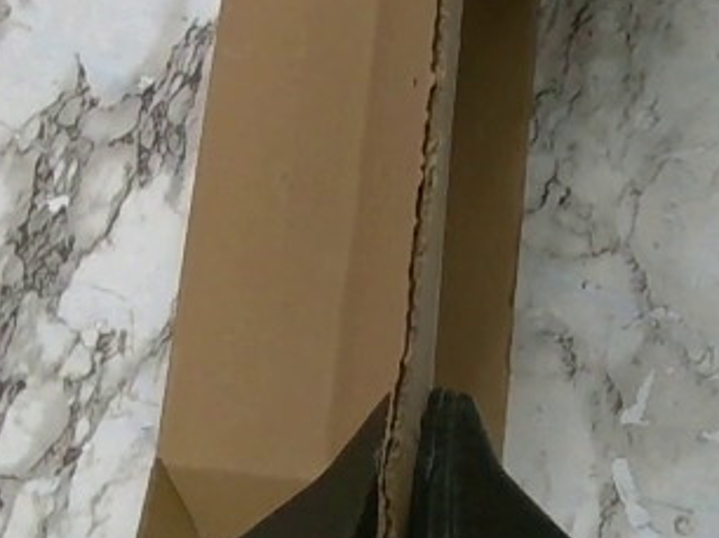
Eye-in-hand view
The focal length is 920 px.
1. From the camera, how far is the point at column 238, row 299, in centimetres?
22.8 centimetres
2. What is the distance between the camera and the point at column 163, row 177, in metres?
0.350 metres
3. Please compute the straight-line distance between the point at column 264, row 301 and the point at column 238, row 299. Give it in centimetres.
0.7 centimetres
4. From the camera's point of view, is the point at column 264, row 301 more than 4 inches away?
yep
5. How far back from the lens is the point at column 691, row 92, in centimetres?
30.7 centimetres
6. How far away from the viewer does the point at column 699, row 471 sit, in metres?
0.284 metres
